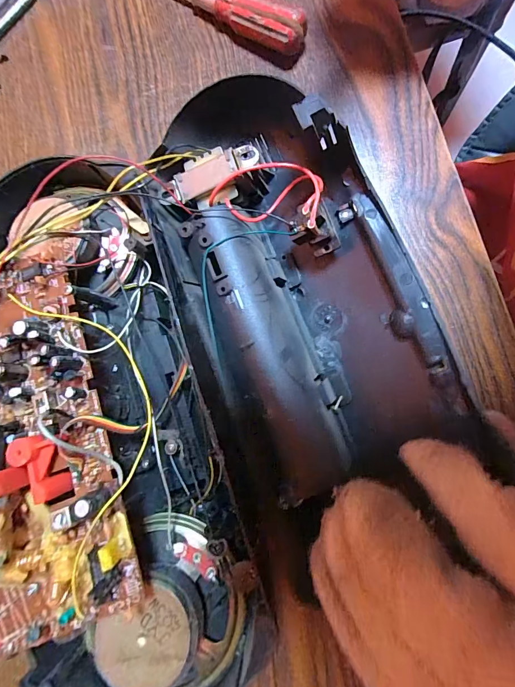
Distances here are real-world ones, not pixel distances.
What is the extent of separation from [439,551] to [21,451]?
0.155 m

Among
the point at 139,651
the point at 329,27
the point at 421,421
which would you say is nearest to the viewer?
the point at 139,651

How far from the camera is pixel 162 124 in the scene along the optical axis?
23.7 cm

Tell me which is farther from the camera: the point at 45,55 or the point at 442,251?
the point at 45,55

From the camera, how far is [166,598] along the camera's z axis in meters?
0.170

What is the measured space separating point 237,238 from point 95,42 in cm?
19.8

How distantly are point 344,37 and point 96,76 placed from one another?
0.584ft

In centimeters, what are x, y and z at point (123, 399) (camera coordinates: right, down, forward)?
(-6.4, 2.4, 19.2)

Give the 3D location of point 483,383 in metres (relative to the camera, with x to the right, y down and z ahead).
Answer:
(0.137, 0.022, 0.211)

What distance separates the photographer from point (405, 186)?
0.218m

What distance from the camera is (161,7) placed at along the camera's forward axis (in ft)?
0.789

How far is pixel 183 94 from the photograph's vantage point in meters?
0.236

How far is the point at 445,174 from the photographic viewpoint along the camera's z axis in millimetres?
215

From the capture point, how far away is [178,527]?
0.192 meters

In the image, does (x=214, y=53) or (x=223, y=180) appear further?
(x=214, y=53)

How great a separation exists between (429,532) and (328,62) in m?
0.279

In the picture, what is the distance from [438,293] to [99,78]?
27.4 centimetres

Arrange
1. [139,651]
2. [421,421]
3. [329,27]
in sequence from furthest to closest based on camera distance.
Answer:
[329,27]
[421,421]
[139,651]

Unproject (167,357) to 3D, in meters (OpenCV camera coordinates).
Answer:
(-0.045, 0.005, 0.198)

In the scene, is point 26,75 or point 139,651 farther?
point 26,75

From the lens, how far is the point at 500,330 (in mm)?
212

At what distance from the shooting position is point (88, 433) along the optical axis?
6.54 inches

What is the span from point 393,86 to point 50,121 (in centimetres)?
23.8
